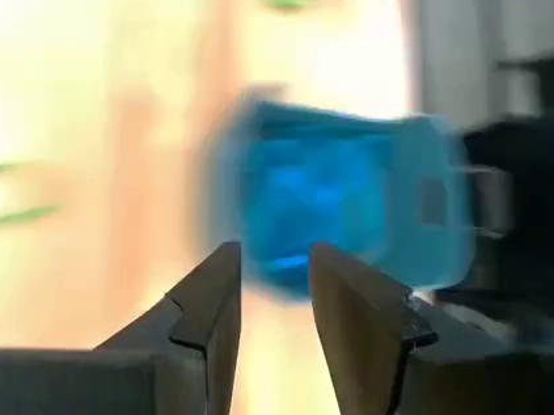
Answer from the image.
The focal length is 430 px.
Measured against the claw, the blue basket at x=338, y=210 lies right.
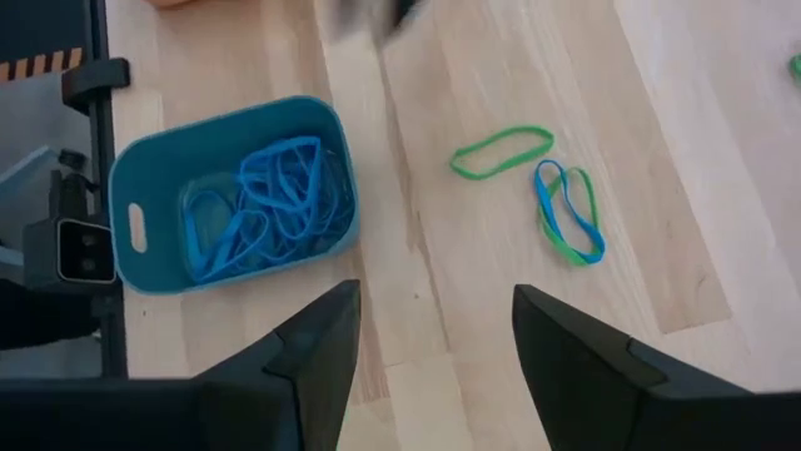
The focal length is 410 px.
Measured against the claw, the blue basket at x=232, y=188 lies left.
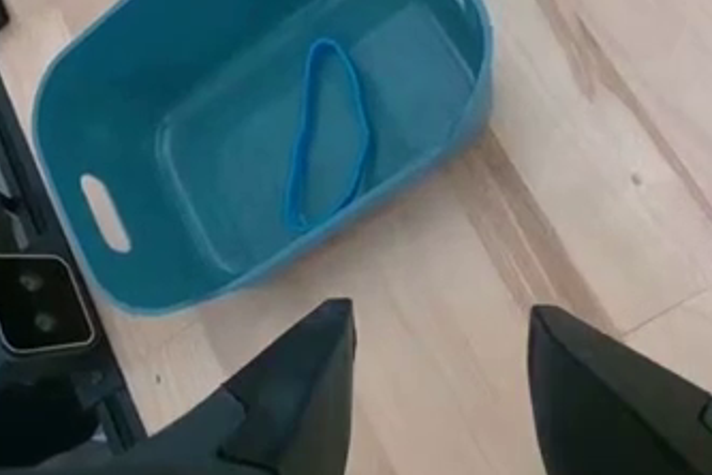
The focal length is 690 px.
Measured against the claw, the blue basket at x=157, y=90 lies left.
